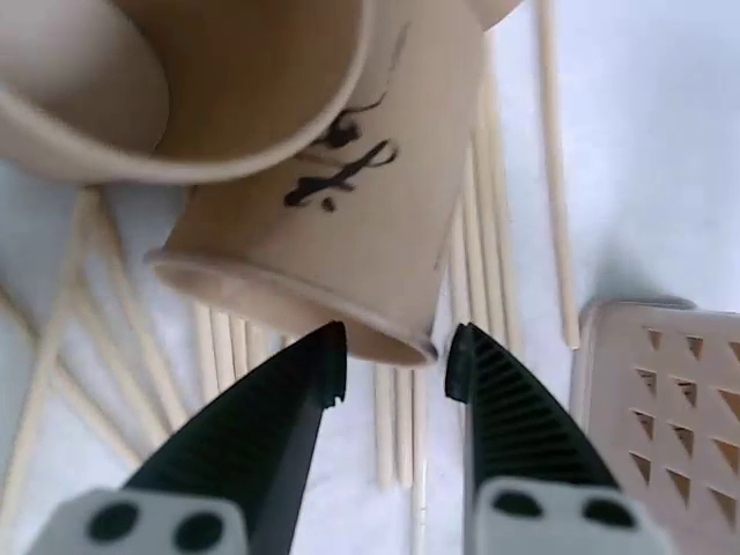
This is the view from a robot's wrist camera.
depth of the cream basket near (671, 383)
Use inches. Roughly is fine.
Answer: Maybe 7 in.
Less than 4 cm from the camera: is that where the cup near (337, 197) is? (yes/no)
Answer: no
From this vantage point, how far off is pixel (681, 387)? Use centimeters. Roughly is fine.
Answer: Maybe 18 cm.
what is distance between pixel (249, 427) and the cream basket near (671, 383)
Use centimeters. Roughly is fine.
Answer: roughly 16 cm
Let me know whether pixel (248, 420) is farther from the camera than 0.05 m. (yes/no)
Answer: yes
